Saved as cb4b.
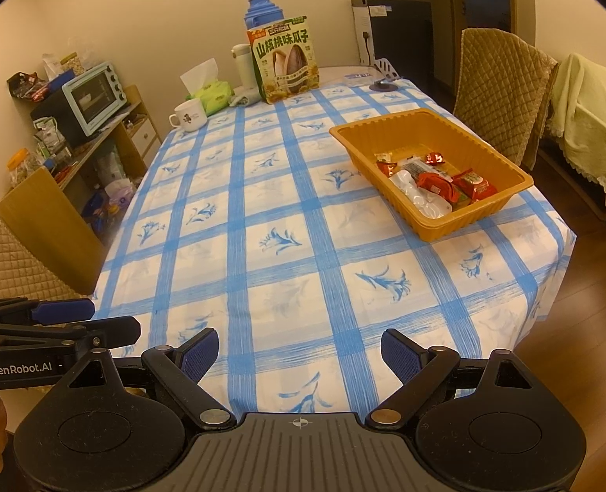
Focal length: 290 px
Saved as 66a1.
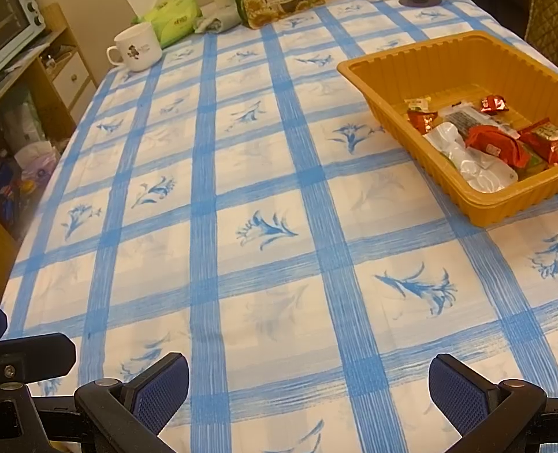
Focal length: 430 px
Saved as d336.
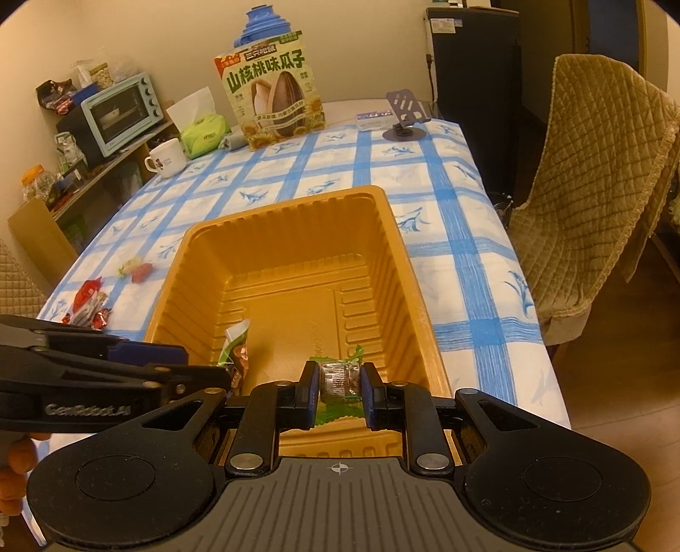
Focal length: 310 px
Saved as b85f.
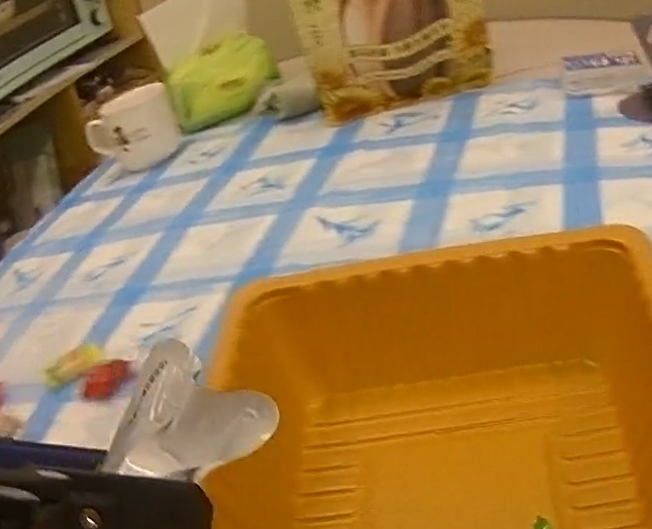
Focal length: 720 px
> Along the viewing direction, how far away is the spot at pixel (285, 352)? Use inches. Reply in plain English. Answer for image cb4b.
It's 11.5 inches away.
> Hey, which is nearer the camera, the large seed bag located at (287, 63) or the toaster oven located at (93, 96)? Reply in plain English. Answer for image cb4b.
That would be the large seed bag.
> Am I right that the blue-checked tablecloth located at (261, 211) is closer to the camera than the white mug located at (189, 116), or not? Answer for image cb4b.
yes
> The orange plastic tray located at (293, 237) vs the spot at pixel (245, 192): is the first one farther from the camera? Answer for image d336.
no
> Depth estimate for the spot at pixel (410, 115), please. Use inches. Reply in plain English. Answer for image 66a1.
The camera is 18.2 inches from the spot at pixel (410, 115).
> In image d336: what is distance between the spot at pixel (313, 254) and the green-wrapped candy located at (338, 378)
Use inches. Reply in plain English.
Estimated: 8.8 inches.
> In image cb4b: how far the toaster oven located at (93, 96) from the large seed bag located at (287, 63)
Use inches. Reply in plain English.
Around 41.0 inches.
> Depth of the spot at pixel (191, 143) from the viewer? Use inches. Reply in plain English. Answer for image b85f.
It's roughly 34.8 inches from the lens.
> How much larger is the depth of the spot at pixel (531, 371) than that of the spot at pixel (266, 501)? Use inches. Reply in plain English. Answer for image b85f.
2.0 inches behind.
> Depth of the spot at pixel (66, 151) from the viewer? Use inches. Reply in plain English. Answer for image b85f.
Close to 58.5 inches.
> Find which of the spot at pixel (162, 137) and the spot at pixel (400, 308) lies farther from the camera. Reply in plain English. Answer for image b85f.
The spot at pixel (162, 137) is farther.
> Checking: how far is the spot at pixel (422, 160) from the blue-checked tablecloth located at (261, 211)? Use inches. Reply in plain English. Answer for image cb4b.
Best guess: 10.8 inches.
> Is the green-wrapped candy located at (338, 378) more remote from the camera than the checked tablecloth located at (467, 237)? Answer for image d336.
no
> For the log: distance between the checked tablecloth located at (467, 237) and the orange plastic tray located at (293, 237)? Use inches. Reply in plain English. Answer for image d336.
Roughly 7.4 inches.
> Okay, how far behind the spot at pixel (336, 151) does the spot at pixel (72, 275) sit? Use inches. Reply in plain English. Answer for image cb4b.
Something like 16.7 inches.
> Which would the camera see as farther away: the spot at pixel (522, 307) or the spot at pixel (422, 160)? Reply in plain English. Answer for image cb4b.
Probably the spot at pixel (422, 160).
